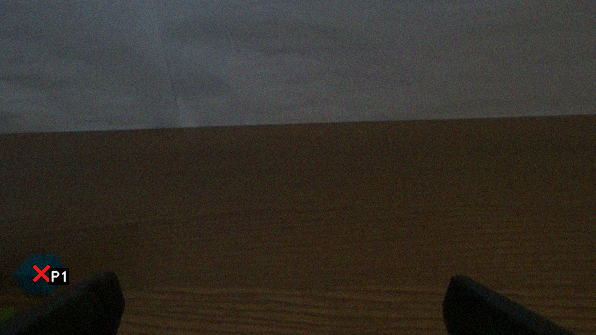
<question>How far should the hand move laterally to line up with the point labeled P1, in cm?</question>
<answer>left by 22.5</answer>
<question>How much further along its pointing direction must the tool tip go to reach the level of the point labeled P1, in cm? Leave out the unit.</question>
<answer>15.9</answer>
